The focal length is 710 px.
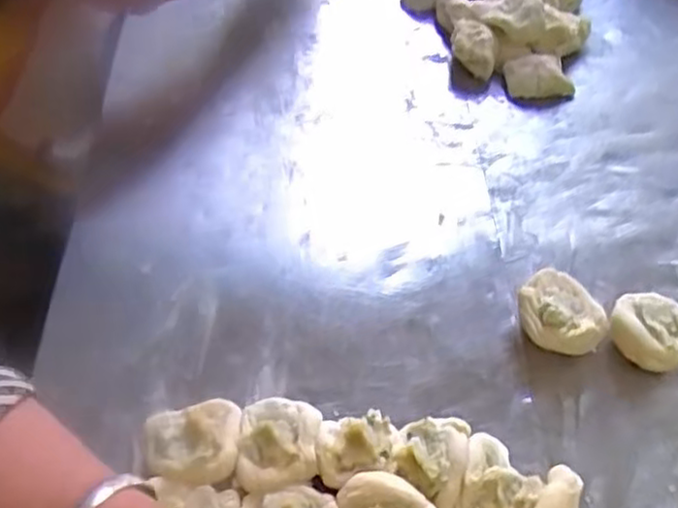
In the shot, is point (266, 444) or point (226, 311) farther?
point (226, 311)

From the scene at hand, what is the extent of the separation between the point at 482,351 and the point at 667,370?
108 millimetres

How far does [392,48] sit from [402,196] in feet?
0.54

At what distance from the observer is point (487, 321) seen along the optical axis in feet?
1.47

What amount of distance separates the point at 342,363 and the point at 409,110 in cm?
23.5

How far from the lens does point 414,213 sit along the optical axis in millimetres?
488

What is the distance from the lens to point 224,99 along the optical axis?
0.55 m

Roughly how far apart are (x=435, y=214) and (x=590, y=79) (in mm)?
214

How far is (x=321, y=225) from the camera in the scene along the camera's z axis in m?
0.48

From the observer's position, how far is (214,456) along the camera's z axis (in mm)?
353

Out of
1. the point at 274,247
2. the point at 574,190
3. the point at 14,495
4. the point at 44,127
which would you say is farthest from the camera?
the point at 44,127

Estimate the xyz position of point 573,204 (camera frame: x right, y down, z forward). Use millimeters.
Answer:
(170, -36, 514)

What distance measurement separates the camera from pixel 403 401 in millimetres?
412

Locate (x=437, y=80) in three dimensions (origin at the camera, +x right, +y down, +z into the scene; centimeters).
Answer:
(8.2, -14.3, 58.3)

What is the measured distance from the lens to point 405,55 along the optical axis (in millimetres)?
592

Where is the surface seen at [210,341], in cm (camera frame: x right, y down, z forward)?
(-7.8, 5.3, 42.7)

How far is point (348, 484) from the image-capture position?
35.1cm

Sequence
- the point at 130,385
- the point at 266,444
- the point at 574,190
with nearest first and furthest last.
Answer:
the point at 266,444 < the point at 130,385 < the point at 574,190

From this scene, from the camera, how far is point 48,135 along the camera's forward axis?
61.4 centimetres

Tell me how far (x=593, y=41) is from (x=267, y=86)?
29.0 cm

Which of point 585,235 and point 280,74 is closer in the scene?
point 585,235

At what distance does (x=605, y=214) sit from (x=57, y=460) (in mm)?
399

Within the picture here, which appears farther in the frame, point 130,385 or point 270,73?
point 270,73
